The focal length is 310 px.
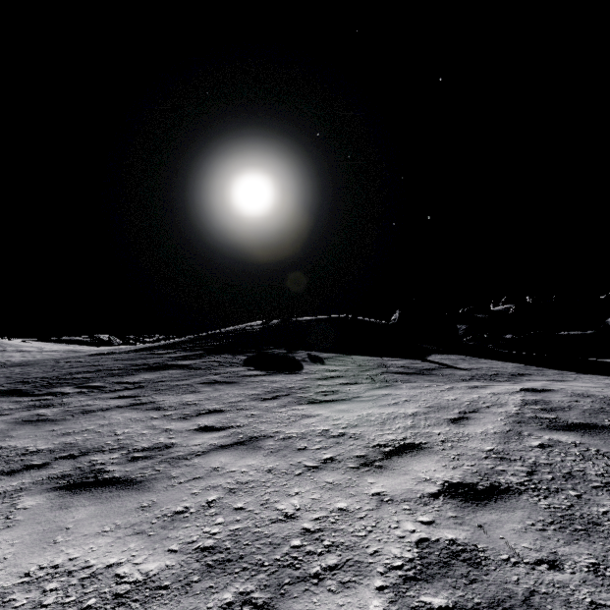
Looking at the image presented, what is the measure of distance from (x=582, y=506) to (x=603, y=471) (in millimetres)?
784

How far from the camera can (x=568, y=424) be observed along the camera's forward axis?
3.96 meters

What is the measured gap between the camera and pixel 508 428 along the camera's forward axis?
3.91m

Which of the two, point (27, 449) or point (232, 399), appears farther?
point (232, 399)

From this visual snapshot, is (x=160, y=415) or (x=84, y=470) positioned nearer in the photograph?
(x=84, y=470)

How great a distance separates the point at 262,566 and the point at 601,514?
244 centimetres

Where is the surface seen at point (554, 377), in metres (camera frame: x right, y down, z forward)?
(7.29, 2.17, 9.11)

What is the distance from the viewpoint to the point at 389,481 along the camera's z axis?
9.50 feet

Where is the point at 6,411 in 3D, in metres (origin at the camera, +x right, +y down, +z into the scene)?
(-6.88, 2.48, 7.28)

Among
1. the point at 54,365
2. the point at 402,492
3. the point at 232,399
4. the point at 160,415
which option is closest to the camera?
the point at 402,492

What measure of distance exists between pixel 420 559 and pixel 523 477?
1.50 metres

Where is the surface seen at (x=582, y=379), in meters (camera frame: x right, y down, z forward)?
(7.84, 2.15, 8.79)

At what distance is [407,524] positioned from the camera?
2.26 m

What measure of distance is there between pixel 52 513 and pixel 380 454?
3.30 m

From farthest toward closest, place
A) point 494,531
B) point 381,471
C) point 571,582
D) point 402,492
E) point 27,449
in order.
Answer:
point 27,449 > point 381,471 > point 402,492 > point 494,531 > point 571,582

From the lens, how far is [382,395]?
659cm

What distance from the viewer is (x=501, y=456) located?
3.20 metres

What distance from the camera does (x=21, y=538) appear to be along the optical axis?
2.59 meters

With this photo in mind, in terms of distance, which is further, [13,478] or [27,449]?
[27,449]

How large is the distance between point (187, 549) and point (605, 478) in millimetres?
3497

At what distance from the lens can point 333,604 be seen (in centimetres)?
166

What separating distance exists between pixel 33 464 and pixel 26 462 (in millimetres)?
188

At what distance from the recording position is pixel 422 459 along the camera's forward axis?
329 centimetres
